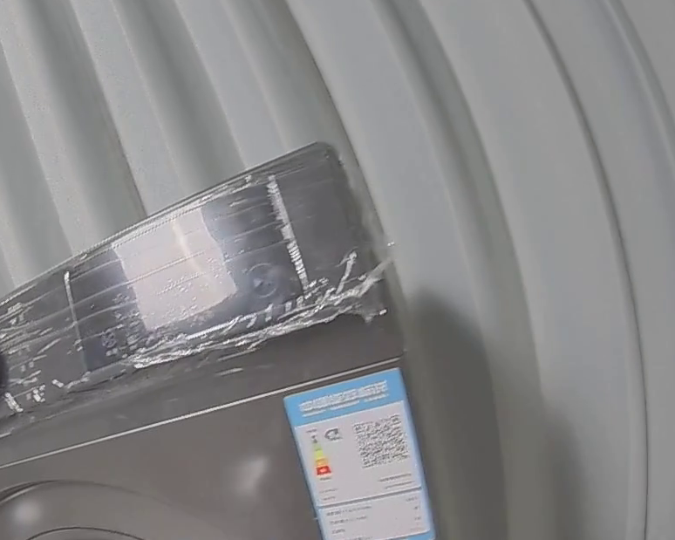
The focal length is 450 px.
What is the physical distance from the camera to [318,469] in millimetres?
254

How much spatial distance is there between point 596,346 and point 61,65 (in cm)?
116.6

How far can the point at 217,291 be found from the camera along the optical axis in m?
0.255

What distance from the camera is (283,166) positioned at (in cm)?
26.5

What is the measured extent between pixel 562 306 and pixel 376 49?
537 mm

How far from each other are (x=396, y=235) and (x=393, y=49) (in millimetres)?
316

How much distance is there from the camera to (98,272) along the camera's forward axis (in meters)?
0.271

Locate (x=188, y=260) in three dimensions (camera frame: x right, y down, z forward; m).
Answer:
(-0.085, -0.008, 0.262)

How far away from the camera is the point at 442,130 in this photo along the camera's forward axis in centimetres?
79.8

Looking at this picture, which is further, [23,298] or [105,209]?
[105,209]

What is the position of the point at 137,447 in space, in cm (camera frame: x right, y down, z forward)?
(-13.0, 11.4, 26.3)

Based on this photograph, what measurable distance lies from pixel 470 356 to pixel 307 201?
0.616m

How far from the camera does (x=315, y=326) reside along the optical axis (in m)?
0.254

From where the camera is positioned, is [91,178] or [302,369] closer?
[302,369]

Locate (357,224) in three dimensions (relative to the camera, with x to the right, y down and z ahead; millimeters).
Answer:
(11, -24, 256)

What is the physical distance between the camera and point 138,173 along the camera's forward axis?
88.2cm

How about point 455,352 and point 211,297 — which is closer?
point 211,297

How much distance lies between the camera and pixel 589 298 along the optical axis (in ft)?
2.624

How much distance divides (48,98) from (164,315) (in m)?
0.833

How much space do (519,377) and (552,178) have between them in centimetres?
34.3

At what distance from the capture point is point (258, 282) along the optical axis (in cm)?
25.3
